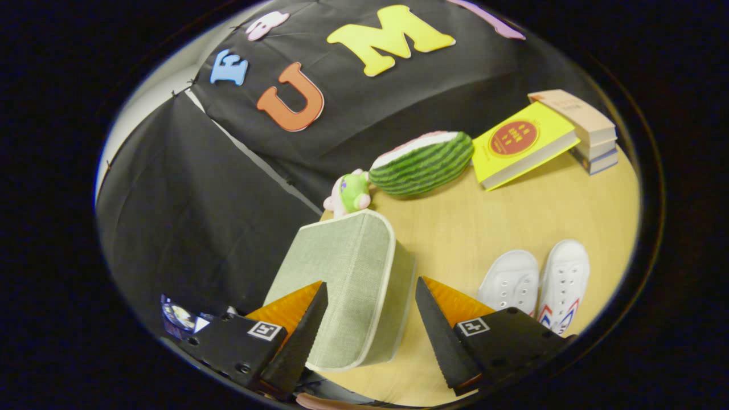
The point at (492, 187) to the point at (372, 249), how far, in cm? Tell me briefly. Straight line: 30.9 centimetres.
Where in the image do you see the wooden table, and how far from the camera (in cm)? (484, 228), 30.1 centimetres
